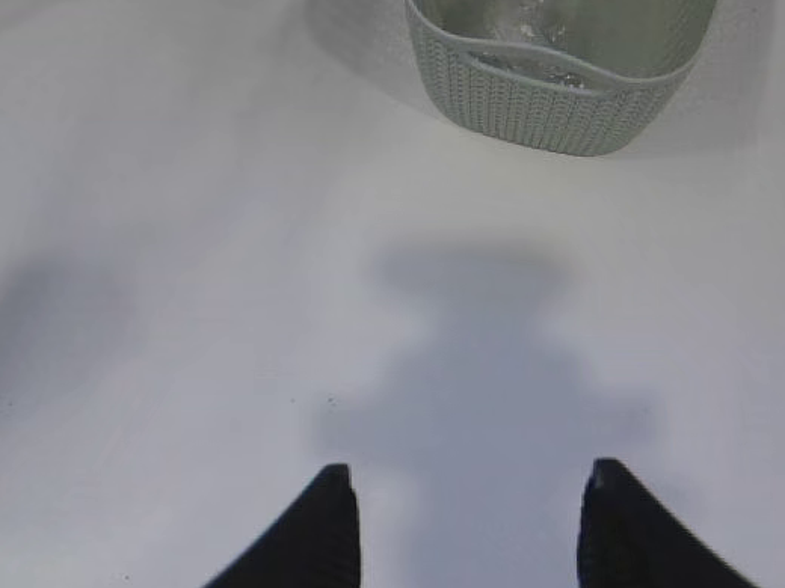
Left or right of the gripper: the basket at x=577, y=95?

Right.

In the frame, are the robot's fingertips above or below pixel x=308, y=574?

Above.

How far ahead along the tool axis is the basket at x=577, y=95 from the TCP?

27.1 centimeters.

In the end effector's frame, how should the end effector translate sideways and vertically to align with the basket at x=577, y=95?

5.8 centimeters to the right and 2.7 centimeters up.

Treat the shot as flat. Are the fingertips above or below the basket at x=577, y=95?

Below.

